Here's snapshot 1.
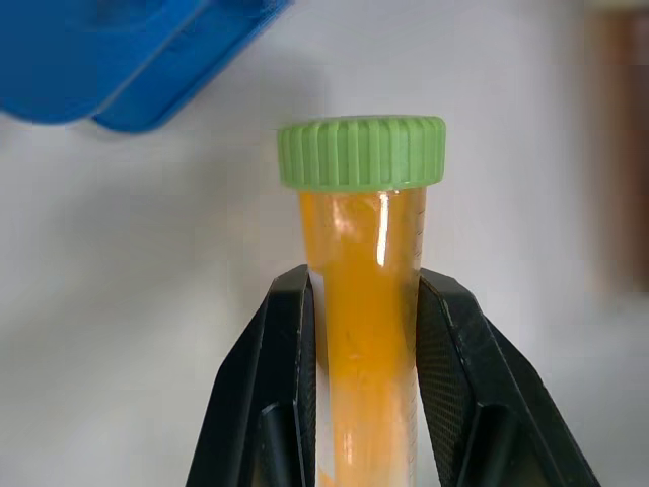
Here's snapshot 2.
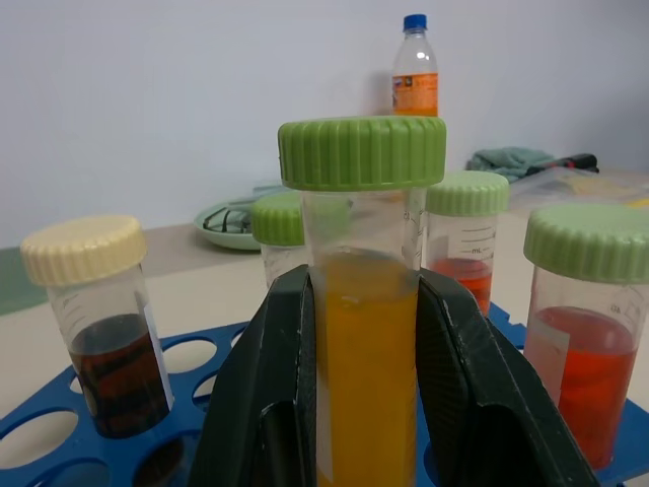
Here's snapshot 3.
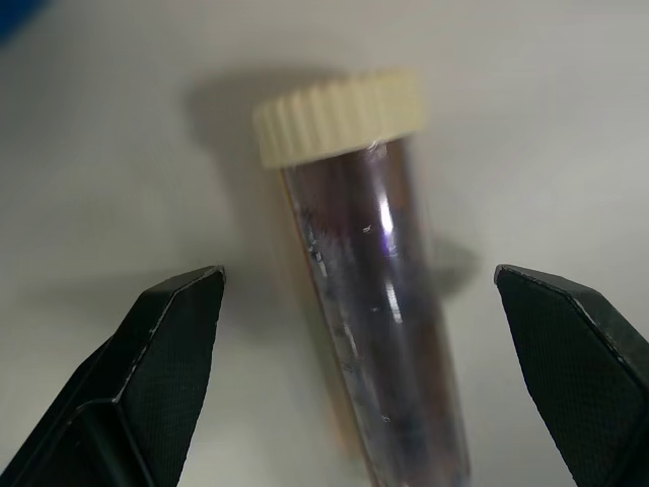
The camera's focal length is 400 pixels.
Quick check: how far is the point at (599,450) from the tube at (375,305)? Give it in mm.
Approximately 47 millimeters
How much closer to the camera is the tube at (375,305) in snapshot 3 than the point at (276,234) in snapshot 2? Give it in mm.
44 millimeters
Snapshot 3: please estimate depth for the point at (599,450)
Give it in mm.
Approximately 65 millimeters
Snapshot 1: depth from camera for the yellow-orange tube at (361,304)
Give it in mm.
Approximately 82 millimeters
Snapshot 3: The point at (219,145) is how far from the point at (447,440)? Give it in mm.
Approximately 94 millimeters
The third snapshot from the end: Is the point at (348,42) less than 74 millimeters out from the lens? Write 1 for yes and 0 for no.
0
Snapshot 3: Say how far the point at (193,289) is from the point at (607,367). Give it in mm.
Approximately 75 millimeters
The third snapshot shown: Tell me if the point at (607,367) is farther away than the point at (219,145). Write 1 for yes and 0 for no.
0
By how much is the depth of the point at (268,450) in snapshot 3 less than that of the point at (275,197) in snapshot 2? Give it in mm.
29 millimeters
